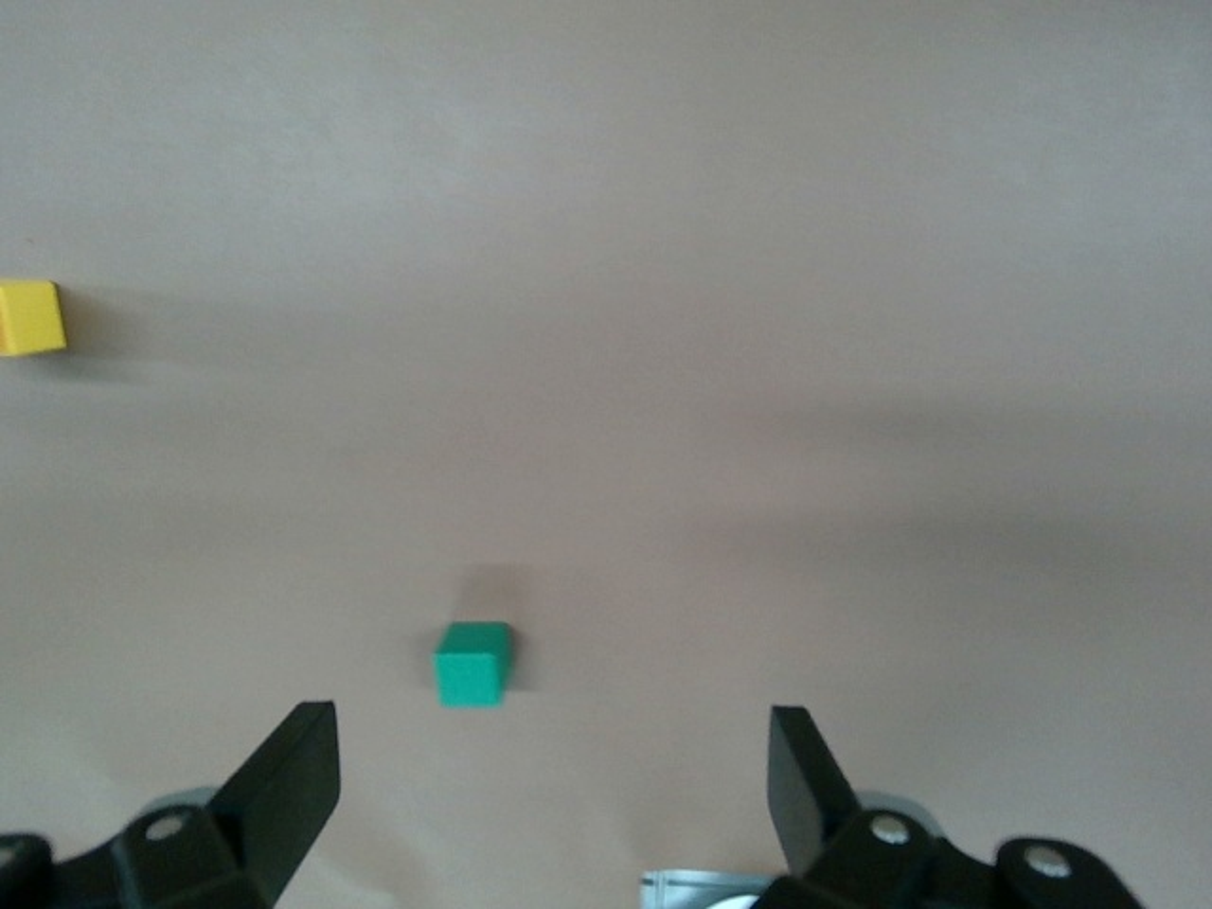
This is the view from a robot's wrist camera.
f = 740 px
Give me the width of the green cube at pixel (x=472, y=667), please. Use inches.
Answer:
approx. 2.5 inches
How far back from the lens is the green cube at pixel (x=472, y=667)? Use inches.
Answer:
approx. 22.4 inches
what's the real distance the green cube at pixel (x=472, y=667) to the yellow cube at pixel (x=29, y=317)
Use inches.
Answer:
approx. 16.3 inches
I'd like the distance from the camera to the yellow cube at pixel (x=29, y=317). Use inches.
Answer:
approx. 20.7 inches
